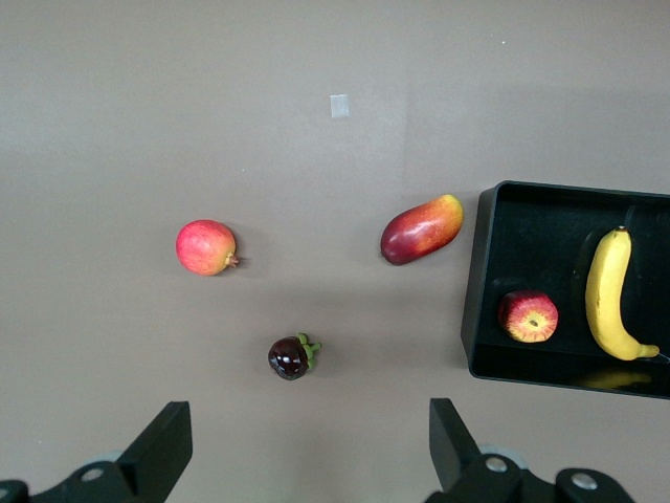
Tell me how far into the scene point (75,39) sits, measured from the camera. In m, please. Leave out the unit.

0.56

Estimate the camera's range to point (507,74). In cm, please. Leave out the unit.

53

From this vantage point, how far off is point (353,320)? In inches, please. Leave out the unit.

23

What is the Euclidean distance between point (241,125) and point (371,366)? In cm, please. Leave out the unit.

40

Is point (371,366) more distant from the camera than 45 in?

No

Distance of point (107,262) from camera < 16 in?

No

